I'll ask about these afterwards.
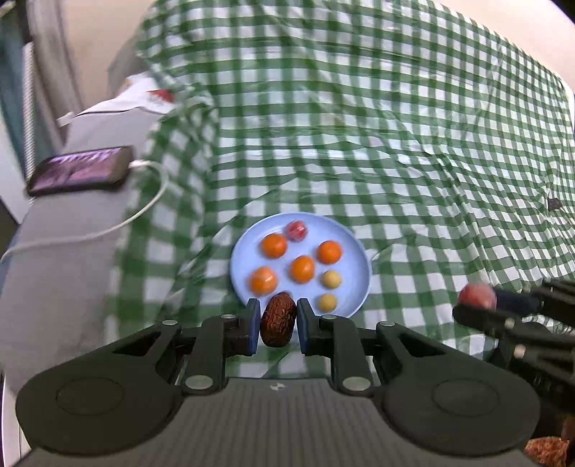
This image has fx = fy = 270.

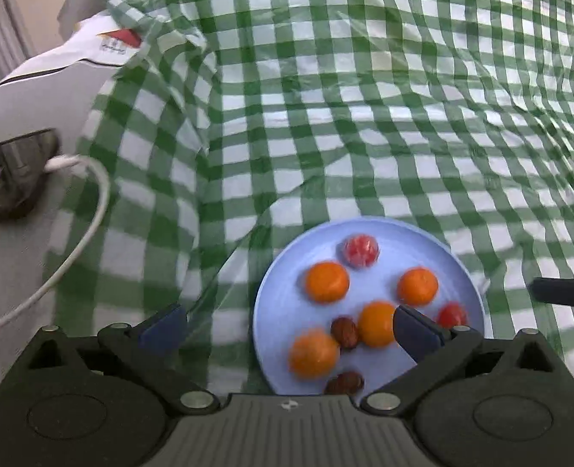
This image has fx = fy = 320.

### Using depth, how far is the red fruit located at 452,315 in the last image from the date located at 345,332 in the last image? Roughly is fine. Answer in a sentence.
The distance is about 9 centimetres.

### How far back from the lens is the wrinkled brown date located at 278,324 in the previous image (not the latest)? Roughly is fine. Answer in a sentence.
It's roughly 13 centimetres from the lens.

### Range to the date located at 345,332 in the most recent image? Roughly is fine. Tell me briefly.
Close to 24 centimetres.

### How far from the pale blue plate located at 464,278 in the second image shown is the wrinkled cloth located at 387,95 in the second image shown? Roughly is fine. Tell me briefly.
Estimated: 32 centimetres.

